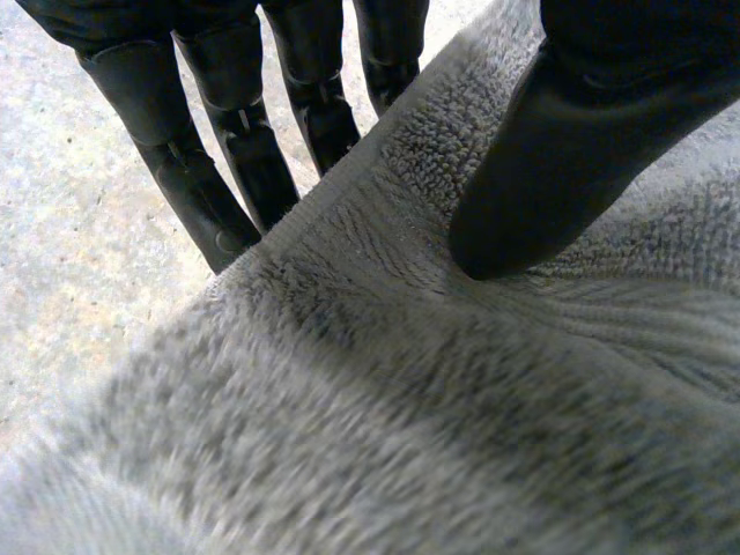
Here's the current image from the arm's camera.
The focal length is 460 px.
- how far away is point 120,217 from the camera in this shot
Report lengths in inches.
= 19.3
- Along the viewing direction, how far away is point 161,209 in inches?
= 20.0
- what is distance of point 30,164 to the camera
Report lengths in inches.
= 17.9
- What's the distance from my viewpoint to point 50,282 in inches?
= 17.9
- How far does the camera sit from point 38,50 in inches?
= 18.4
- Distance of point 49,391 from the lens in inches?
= 17.6
